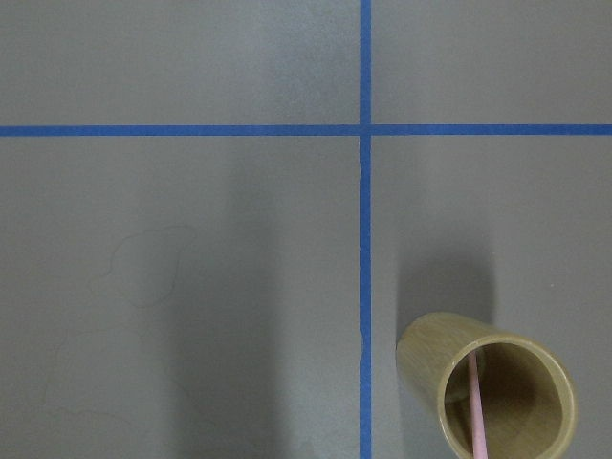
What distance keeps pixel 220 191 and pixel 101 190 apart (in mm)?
109

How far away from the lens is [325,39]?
41.1 cm

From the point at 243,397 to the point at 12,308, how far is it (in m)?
0.223

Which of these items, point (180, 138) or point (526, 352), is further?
point (180, 138)

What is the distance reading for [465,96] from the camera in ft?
1.322

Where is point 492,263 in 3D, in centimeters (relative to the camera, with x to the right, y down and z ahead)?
(16.3, 3.1, 38.9)

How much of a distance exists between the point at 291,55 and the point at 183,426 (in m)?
0.347

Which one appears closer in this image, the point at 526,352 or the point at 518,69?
the point at 526,352

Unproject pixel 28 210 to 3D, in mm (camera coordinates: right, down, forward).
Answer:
(-256, -16, 404)

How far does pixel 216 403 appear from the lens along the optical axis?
38.5 cm

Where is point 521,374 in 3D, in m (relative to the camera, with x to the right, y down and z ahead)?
(0.153, 0.104, 0.314)

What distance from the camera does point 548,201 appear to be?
39.2cm

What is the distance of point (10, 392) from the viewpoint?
15.35 inches

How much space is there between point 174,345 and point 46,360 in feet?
0.379

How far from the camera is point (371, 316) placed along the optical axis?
15.26 inches

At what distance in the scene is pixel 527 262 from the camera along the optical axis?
1.273 feet

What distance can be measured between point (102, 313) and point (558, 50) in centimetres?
47.7

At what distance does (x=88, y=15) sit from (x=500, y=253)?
17.38 inches

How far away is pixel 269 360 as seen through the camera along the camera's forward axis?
1.269 ft

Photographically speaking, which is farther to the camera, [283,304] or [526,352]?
[283,304]

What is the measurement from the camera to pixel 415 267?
1.280 ft
